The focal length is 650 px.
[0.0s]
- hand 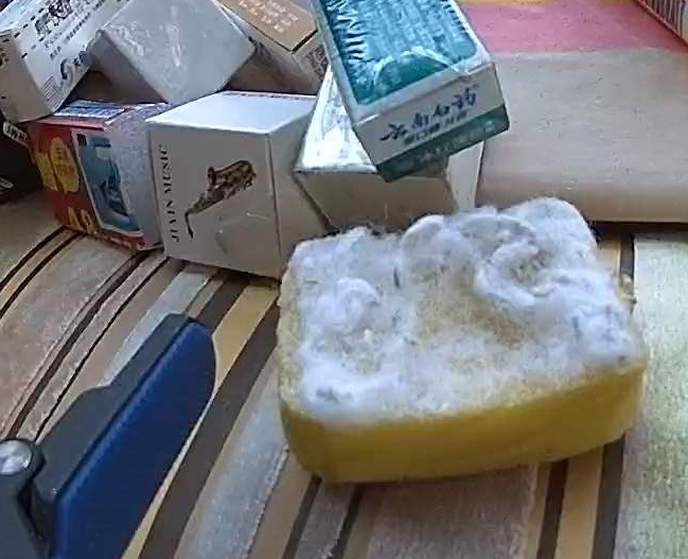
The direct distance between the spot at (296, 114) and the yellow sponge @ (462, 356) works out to 8.1 cm.
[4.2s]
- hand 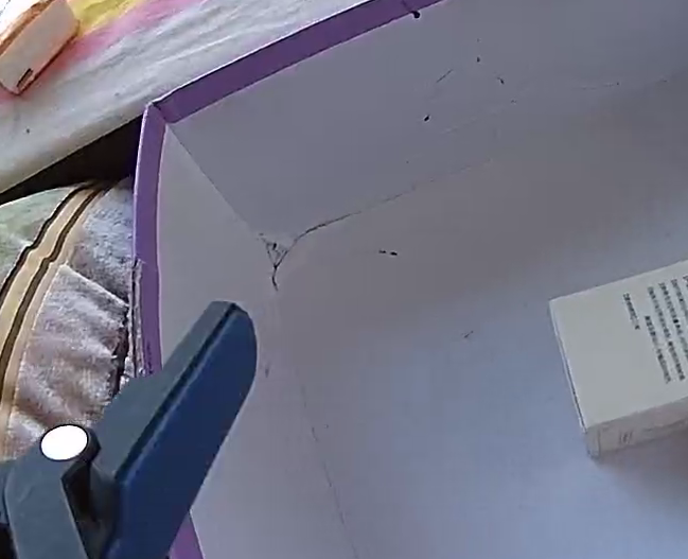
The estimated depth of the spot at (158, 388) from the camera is 9.5 cm.
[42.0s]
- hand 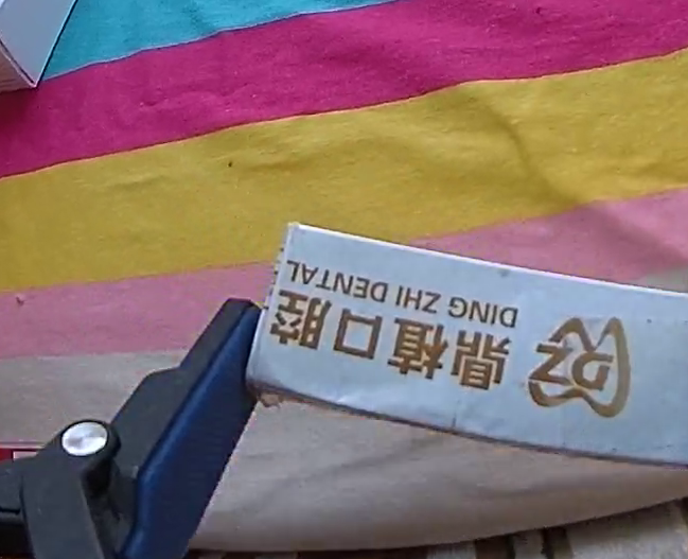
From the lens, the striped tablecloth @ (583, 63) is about 17.4 cm away.
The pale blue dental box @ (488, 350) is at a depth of 10.3 cm.
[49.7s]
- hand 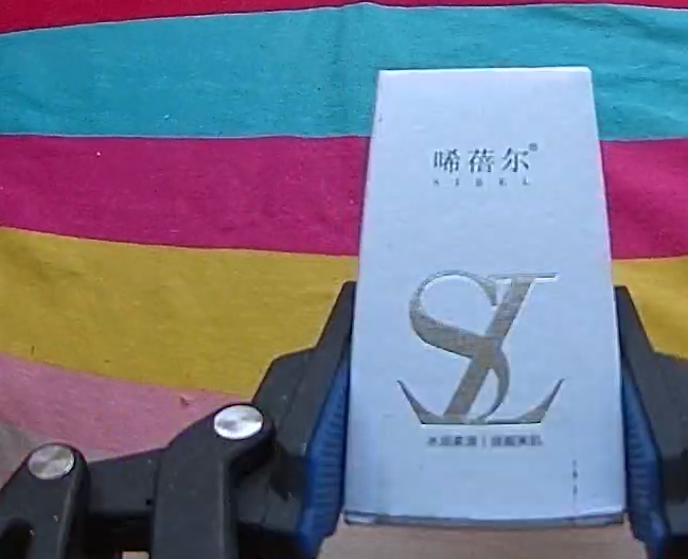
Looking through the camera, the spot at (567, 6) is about 21.3 cm away.
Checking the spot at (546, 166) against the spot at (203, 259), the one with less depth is the spot at (546, 166).
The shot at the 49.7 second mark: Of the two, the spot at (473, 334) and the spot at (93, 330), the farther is the spot at (93, 330).
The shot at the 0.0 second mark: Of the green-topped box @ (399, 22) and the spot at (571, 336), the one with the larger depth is the green-topped box @ (399, 22).
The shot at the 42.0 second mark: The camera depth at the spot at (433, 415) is 10.3 cm.
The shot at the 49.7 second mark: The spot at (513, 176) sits 10.5 cm from the camera.
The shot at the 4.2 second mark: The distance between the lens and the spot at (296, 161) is 28.4 cm.
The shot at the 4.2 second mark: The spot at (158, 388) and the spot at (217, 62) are 18.8 cm apart.
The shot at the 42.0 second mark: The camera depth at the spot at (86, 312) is 18.5 cm.
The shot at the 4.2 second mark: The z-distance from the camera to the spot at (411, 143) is 29.4 cm.
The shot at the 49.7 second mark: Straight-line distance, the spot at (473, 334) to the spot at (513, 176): 2.8 cm.
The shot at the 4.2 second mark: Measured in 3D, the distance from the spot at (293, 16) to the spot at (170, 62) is 5.8 cm.
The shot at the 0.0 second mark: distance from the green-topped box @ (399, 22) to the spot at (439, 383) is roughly 7.5 cm
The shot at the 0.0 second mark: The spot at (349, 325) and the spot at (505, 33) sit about 12.7 cm from each other.
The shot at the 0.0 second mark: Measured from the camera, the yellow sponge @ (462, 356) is 10.9 cm away.
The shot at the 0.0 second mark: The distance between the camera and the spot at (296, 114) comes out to 16.0 cm.
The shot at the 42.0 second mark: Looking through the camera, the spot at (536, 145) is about 16.7 cm away.
